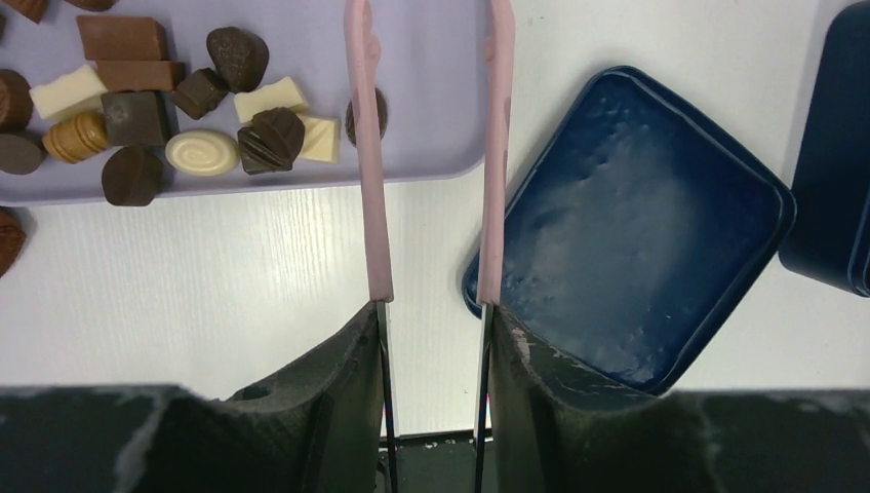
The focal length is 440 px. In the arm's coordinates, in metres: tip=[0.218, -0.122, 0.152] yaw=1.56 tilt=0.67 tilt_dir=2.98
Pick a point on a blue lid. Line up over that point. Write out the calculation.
Blue lid: at (650, 218)
Spot straight below the gripper: (412, 228)
Gap right in the image ≈ 0.165 m
Gap up in the image ≈ 0.004 m
Image right, in the arm's axes = (cos(yaw), sin(yaw)) = (cos(1.56), sin(1.56)) = (0.011, 1.000)
Image up, in the arm's axes = (-sin(yaw), cos(yaw)) = (-1.000, 0.011)
Move = gap right × image right + gap up × image up = 0.165 × (0.011, 1.000) + 0.004 × (-1.000, 0.011) = (-0.002, 0.165) m
Target = tip + move = (0.218, -0.122) + (-0.002, 0.165) = (0.216, 0.043) m
Length of the move = √((-0.002)² + 0.165²) = 0.165 m
Lined up already (within 0.02 m)? 0.165 ≥ 0.02, so no
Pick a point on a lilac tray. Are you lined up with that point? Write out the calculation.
Lilac tray: at (430, 31)
Spot straight below the gripper: (412, 228)
Gap right in the image ≈ 0.012 m
Gap up in the image ≈ 0.118 m
Image right, in the arm's axes = (cos(yaw), sin(yaw)) = (cos(1.56), sin(1.56)) = (0.011, 1.000)
Image up, in the arm's axes = (-sin(yaw), cos(yaw)) = (-1.000, 0.011)
Move = gap right × image right + gap up × image up = 0.012 × (0.011, 1.000) + 0.118 × (-1.000, 0.011) = (-0.118, 0.013) m
Target = tip + move = (0.218, -0.122) + (-0.118, 0.013) = (0.100, -0.109) m
Length of the move = √((-0.118)² + 0.013²) = 0.119 m
Lined up (within 0.02 m)? 0.119 ≥ 0.02, so no
